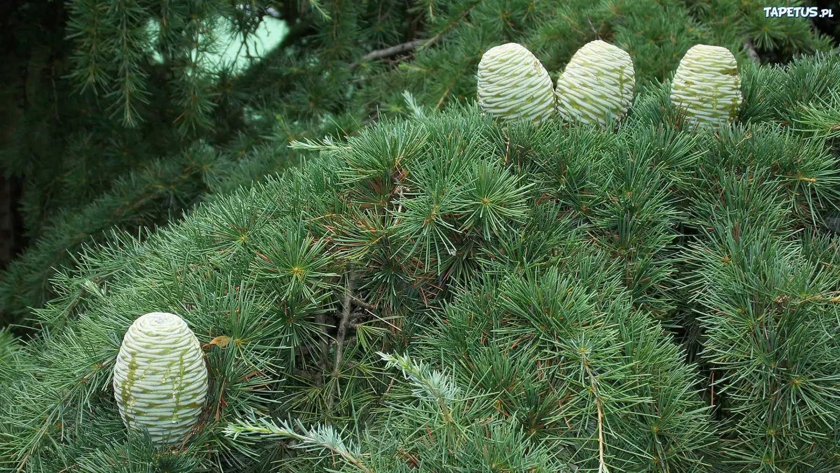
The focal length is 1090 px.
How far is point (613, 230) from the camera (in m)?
0.78
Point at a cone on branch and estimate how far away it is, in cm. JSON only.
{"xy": [160, 377], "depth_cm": 69.2}
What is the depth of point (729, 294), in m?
0.72
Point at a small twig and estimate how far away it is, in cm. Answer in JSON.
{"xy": [342, 332], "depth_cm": 76.5}
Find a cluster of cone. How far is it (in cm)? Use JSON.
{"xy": [604, 85], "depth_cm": 87.2}
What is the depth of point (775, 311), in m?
0.71
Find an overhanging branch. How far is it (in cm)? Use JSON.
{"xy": [394, 50], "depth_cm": 159.5}
